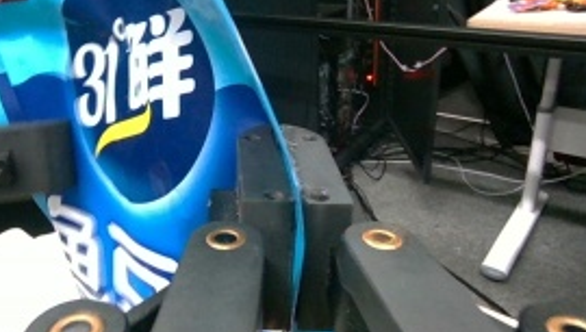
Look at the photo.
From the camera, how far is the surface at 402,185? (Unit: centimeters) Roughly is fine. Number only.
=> 186
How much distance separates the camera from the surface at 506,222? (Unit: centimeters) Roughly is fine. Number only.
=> 165
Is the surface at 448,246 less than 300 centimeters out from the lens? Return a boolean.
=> true
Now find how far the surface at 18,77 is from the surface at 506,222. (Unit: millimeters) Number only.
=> 1698
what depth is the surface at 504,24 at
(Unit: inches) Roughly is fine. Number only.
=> 43
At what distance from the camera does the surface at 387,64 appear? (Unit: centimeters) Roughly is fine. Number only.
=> 200
